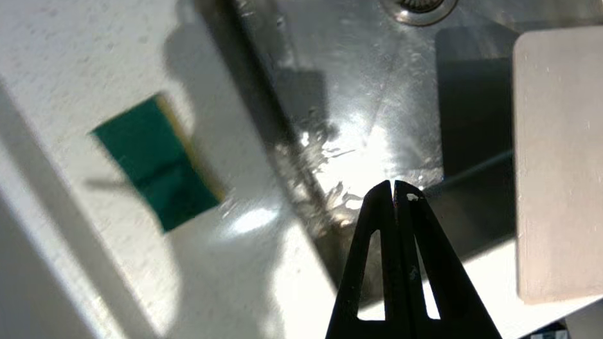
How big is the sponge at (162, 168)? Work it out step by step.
Real size ≈ 9.3 cm
Endpoints: (126, 110), (192, 218)
Apparent size = √((192 - 126)² + (218 - 110)²) = 127 px
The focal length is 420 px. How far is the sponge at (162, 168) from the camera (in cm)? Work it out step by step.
Depth = focal length × real size / apparent size = 420 × 9.3 / 127 = 30.8 cm
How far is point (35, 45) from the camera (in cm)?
31.3
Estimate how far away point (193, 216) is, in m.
0.336
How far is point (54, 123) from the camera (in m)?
0.324
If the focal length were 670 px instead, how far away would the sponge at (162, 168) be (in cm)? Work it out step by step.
Depth = focal length × real size / apparent size = 670 × 9.3 / 127 = 49.1 cm
